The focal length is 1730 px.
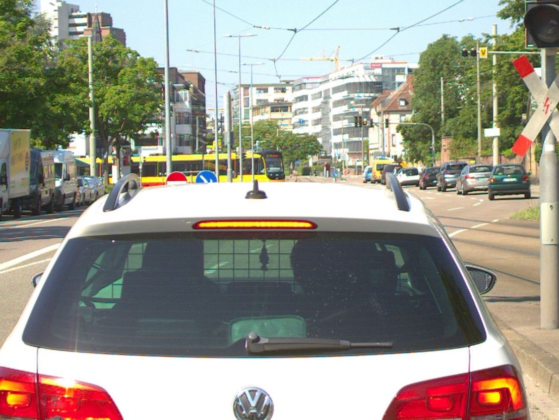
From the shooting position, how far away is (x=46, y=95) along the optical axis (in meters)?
75.0

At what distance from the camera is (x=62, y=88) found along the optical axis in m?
74.9

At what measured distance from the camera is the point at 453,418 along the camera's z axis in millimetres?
4980

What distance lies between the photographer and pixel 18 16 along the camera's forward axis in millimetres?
72659
